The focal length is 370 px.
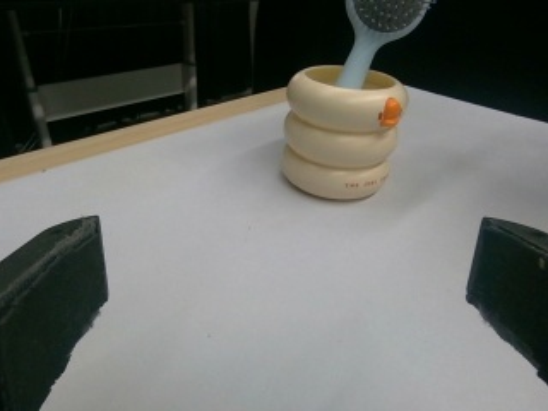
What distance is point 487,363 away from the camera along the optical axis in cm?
21.6

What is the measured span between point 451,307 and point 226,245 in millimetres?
159

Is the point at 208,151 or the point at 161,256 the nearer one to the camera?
the point at 161,256

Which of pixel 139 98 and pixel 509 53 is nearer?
pixel 509 53

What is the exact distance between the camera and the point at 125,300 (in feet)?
0.74

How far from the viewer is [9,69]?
4.260 ft

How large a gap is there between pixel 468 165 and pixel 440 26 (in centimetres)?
40.1

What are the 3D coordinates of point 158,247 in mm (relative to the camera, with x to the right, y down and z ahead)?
(-86, 31, 271)

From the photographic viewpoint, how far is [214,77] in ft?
7.34

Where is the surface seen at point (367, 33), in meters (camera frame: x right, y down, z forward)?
(0.080, -0.148, 0.324)

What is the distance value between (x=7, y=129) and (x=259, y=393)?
1.40 metres

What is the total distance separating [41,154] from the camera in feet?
1.37

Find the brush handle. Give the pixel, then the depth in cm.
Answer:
(365, 52), 33.1 cm

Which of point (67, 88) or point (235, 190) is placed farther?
point (67, 88)

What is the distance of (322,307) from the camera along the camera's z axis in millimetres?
239

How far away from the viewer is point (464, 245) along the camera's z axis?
1.004 ft

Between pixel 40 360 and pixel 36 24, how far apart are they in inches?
68.81

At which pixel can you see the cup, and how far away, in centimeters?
[339,136], 30.6 centimeters

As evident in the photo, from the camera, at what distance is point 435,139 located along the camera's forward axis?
489mm
